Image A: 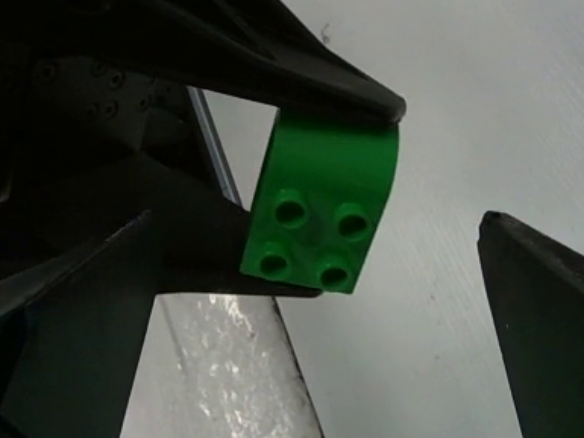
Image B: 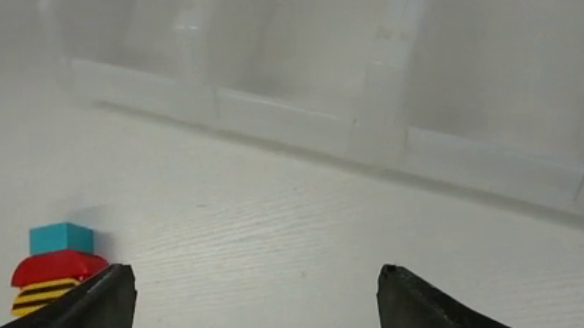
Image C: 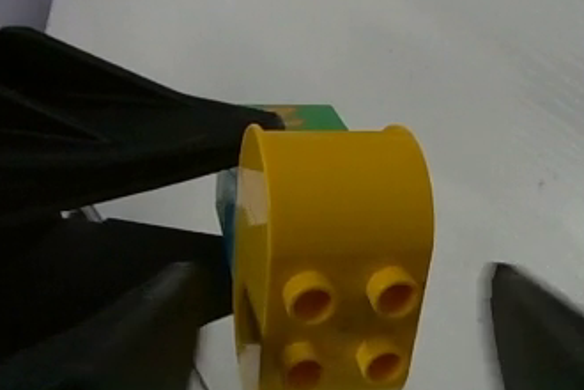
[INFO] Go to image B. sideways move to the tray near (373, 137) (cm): right: 7
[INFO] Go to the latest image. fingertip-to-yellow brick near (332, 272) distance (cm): 3
